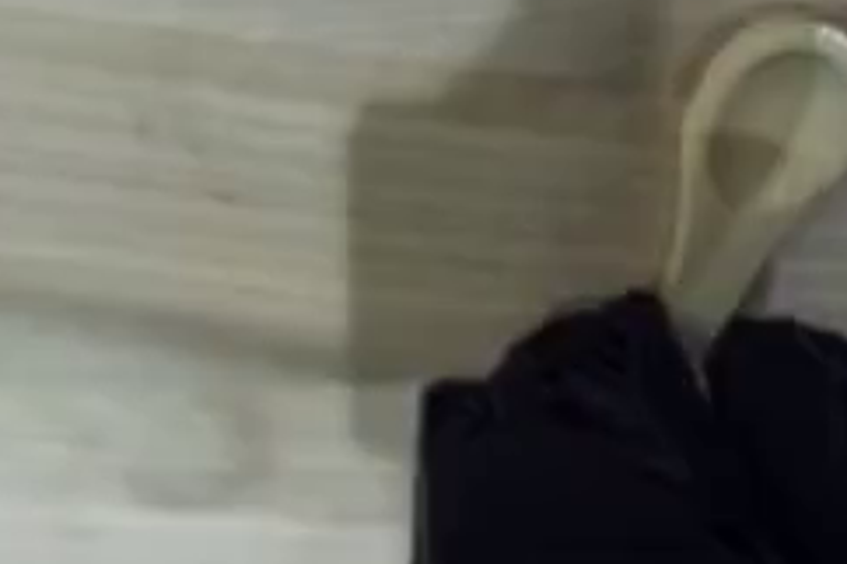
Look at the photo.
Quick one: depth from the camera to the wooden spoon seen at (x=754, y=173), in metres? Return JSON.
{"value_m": 0.204}
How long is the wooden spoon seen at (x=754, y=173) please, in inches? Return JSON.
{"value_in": 1.9}
